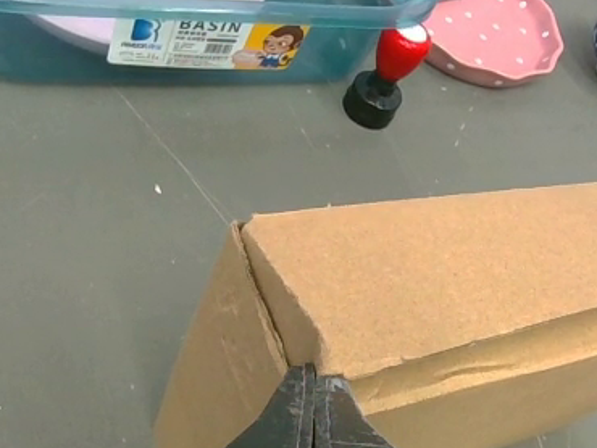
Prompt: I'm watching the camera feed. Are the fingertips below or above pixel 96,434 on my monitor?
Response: Above.

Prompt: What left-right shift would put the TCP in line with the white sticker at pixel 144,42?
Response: 4.1 inches left.

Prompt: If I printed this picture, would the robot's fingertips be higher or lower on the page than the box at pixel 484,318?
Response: Lower.

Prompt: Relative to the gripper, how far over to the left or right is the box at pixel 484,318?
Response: 1.7 inches right.

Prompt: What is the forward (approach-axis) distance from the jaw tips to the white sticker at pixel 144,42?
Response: 10.9 inches.

